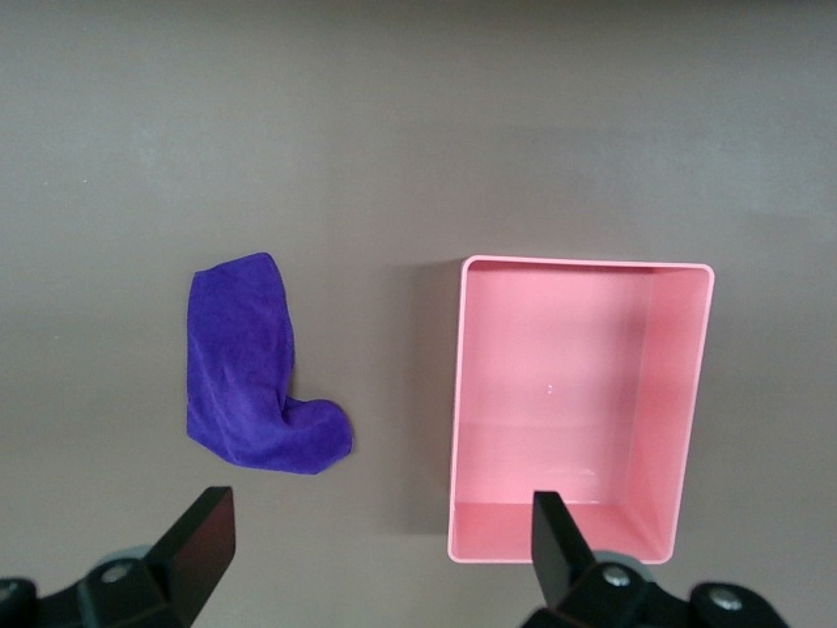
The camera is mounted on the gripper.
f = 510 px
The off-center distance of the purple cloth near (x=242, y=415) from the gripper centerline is 185 mm to the left.
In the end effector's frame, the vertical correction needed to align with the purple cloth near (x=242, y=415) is 97 mm down.
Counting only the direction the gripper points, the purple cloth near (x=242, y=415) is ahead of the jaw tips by 392 mm.
